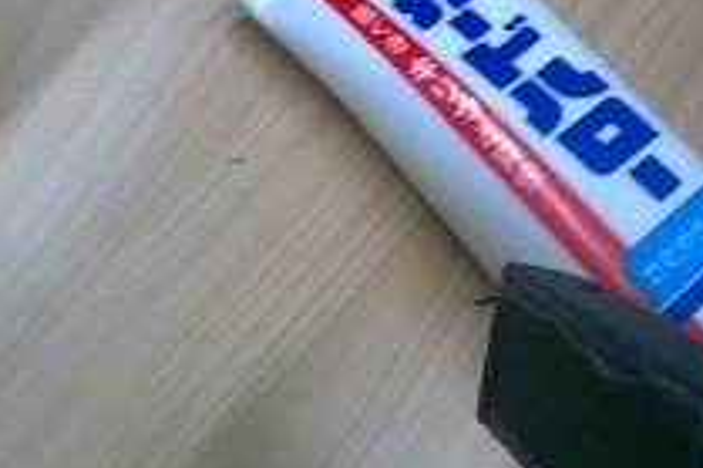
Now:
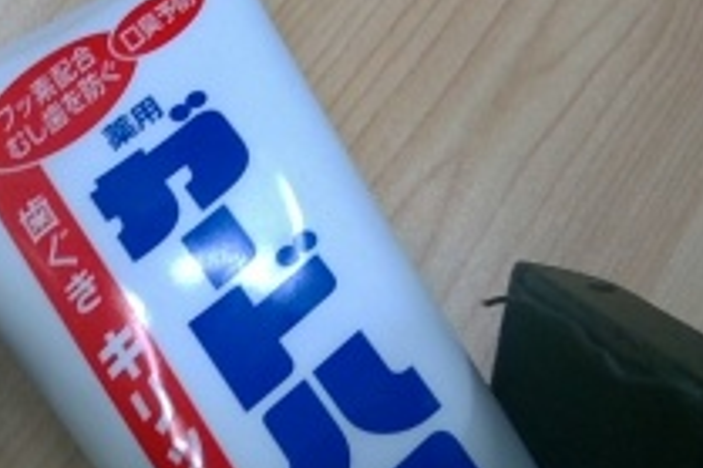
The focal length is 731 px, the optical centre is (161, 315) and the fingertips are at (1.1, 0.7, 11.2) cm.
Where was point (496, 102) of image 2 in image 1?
out of view
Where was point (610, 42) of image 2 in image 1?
out of view
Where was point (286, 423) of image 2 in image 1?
[525, 94]
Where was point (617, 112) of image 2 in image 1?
[698, 4]
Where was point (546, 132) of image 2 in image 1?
[651, 14]
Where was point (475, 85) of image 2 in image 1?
out of view
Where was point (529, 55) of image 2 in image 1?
out of view
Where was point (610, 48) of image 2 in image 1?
out of view
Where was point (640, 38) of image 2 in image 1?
out of view
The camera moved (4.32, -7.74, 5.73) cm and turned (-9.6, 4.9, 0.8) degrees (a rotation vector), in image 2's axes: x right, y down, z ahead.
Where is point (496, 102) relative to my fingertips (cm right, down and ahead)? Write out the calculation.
In image 1: out of view, so can't triangulate
Depth by eye ~ 11.8 cm
Right of the camera = (x - centre x) * depth / focal length = (496 - 161) * 11.8 / 731 = 5.4 cm
Down from the camera = (y - centre y) * depth / focal length = (102 - 315) * 11.8 / 731 = -3.4 cm
From the fingertips = (right, down, depth) - fingertips = (5.4, -3.4, 11.8) - (1.1, 0.7, 11.2) = (4.3, -4.1, 0.6) cm
Would the fingertips close on that exact spot? no
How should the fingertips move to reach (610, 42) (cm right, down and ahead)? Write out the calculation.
In image 1: out of view, so can't triangulate
Depth by eye ~ 12.3 cm
Right of the camera = (x - centre x) * depth / focal length = (610 - 161) * 12.3 / 731 = 7.6 cm
Down from the camera = (y - centre y) * depth / focal length = (42 - 315) * 12.3 / 731 = -4.6 cm
From the fingertips = (right, down, depth) - fingertips = (7.6, -4.6, 12.3) - (1.1, 0.7, 11.2) = (6.5, -5.3, 1.1) cm
Would the fingertips close on that exact spot? no
